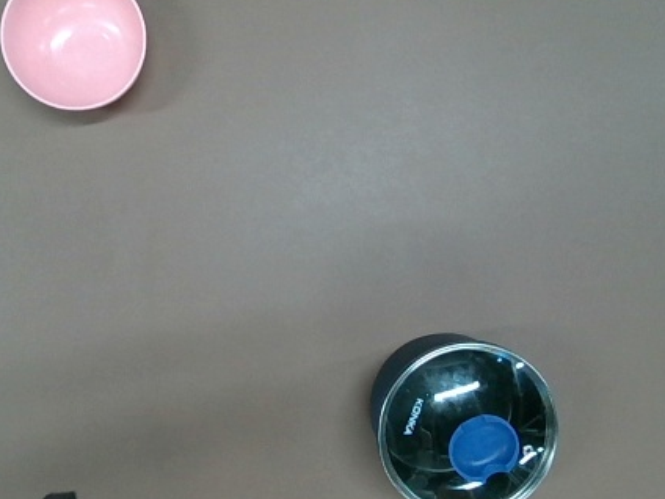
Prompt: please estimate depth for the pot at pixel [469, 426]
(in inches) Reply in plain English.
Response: Maybe 21.1 in.

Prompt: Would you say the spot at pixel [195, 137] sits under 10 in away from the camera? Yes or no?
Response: No.

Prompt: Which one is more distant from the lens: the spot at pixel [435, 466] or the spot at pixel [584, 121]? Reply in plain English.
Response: I think the spot at pixel [584, 121].

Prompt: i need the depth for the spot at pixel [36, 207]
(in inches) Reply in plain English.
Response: Its depth is about 24.2 in.

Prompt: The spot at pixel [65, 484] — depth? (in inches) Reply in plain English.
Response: The camera is 24.3 in from the spot at pixel [65, 484].

